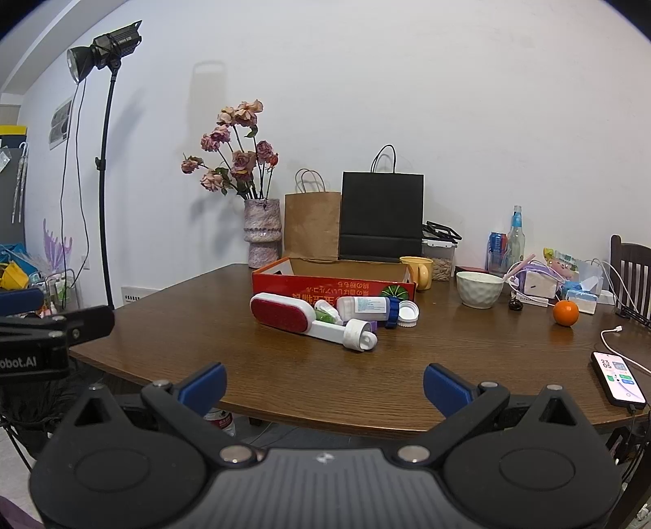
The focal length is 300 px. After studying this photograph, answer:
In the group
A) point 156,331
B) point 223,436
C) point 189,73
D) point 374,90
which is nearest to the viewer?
point 223,436

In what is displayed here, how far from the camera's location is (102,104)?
3.709 ft

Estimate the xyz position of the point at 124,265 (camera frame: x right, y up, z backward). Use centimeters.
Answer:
(-107.0, 14.3, -133.8)

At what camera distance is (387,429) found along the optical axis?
27.6cm

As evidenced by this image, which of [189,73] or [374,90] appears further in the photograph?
[189,73]

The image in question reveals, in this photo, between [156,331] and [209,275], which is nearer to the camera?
[156,331]

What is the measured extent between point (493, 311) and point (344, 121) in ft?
2.585

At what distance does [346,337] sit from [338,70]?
98.9 cm

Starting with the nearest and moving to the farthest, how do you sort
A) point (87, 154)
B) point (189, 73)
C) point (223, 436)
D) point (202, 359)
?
1. point (223, 436)
2. point (202, 359)
3. point (189, 73)
4. point (87, 154)

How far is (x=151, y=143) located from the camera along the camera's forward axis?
1130 millimetres

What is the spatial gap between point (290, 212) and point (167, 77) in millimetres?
985

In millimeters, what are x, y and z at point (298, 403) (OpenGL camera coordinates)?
(-32, -122, -318)

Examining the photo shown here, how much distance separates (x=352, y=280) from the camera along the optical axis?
1.885ft

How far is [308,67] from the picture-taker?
90.5 cm

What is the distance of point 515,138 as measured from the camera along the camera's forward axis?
80.8 centimetres

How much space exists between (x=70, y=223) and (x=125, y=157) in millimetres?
706

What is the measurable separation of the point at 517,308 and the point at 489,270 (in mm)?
271

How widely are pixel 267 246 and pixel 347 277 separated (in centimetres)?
35.2

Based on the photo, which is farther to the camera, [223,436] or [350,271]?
[350,271]

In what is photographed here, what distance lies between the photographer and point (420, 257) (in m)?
0.854

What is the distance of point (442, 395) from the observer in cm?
11.2

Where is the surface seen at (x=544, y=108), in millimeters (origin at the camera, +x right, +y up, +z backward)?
(800, 680, -736)

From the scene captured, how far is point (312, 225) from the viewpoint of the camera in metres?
1.000
